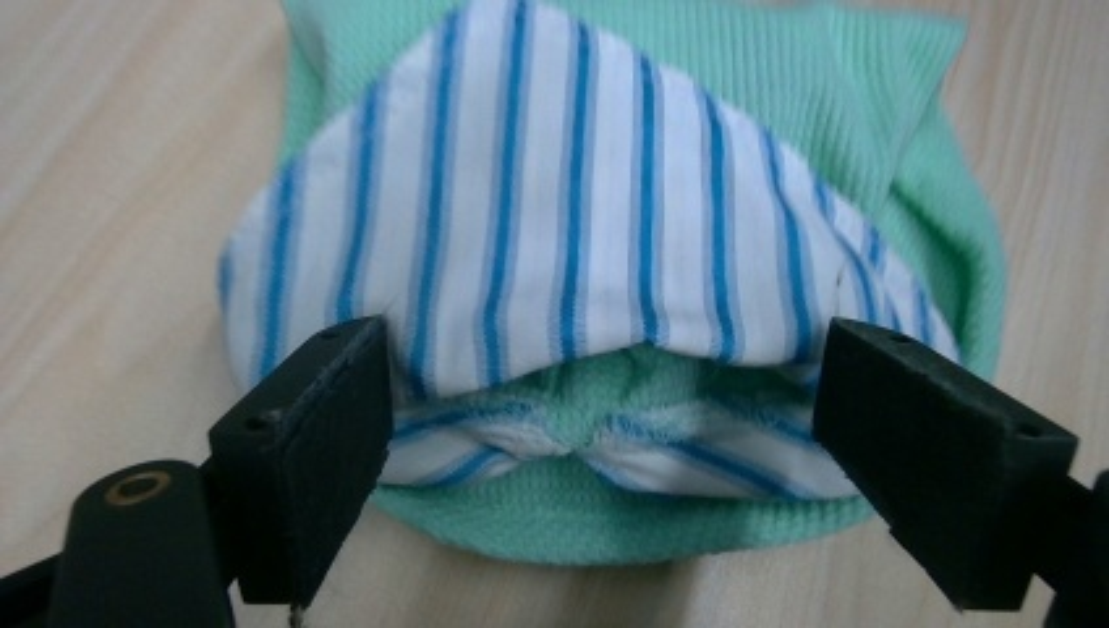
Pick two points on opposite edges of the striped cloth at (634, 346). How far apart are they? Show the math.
Real span ≈ 11.7 cm
Opposite edges: (323, 131), (846, 493)
Apparent span = √((846 − 323)² + (493 − 131)²) = 636 px
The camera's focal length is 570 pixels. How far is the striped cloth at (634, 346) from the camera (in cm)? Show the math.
Depth = focal length × real span ÷ apparent span = 570 × 11.7 ÷ 636 = 10.5 cm
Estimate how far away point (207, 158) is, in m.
0.142
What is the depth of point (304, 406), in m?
0.068
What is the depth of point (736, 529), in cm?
10.9
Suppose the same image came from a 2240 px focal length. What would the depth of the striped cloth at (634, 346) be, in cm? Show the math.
Depth = focal length × real span ÷ apparent span = 2240 × 11.7 ÷ 636 = 41.2 cm
